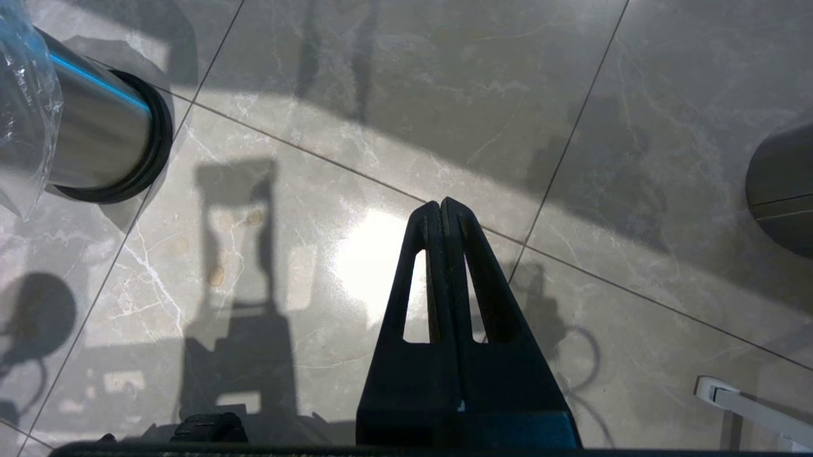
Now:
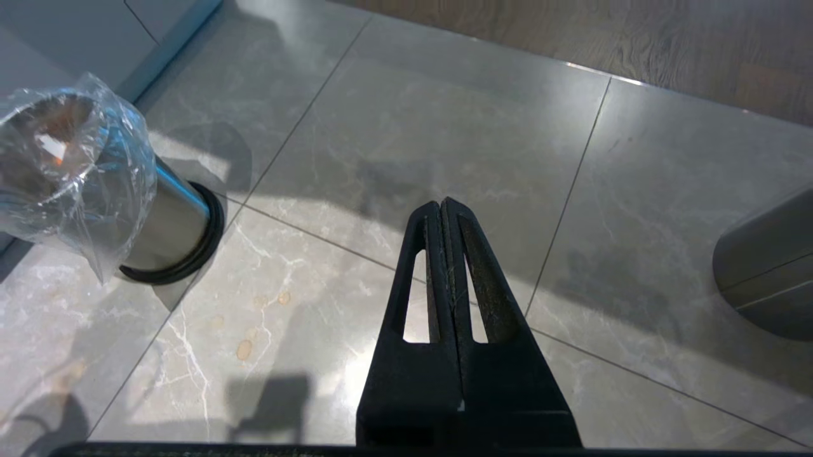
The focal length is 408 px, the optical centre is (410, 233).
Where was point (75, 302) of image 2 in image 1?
[11, 224]
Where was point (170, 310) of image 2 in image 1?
[125, 232]
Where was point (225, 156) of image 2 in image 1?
[160, 35]
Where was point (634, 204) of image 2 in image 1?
[667, 100]
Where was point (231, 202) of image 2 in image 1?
[177, 98]
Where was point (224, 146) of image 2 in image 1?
[157, 21]
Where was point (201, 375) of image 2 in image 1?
[172, 303]
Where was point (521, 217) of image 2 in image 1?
[531, 117]
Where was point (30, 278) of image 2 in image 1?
out of view
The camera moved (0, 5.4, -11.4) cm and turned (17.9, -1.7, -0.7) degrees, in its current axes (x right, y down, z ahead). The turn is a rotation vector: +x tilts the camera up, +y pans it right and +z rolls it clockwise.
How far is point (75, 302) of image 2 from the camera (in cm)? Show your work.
Match in image 1: (11, 224)
Lens distortion: small
With the camera's turn undone = (11, 224) rotated by (-17.9, 1.7, 0.7) degrees = (18, 348)
Disparity in x = 18 − 75 = -57 px
Pixels from centre = 18 − 410 = -392 px
Depth = (focal length × move right − pixels from centre × move ahead) / disparity = (408 × 0 − (-392) × (-11.4)) / (-57) = (0 − 4468.8) / (-57) = -4468.8 / (-57) = 78.4 cm
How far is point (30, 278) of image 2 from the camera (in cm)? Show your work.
Match in image 1: out of view, so can't triangulate
Estimated depth ≈ 80.8 cm
